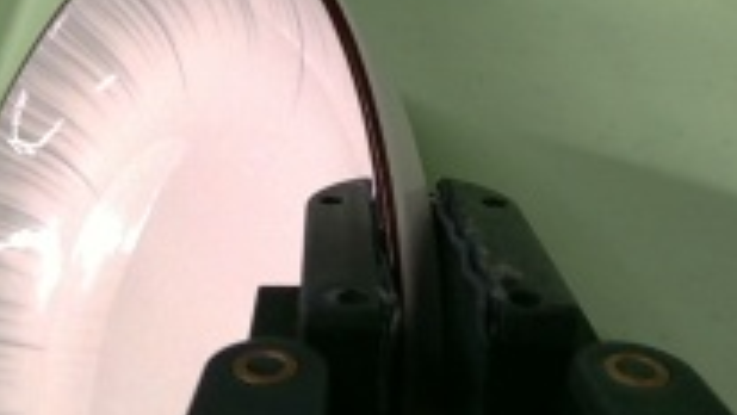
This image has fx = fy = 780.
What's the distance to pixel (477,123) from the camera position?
~5.7 inches.
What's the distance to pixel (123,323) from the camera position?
~7.8 inches.
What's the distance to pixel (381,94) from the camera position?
~3.8 inches.
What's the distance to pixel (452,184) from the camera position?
~4.0 inches.
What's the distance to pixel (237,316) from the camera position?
~6.6 inches.
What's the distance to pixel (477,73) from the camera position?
~5.8 inches.
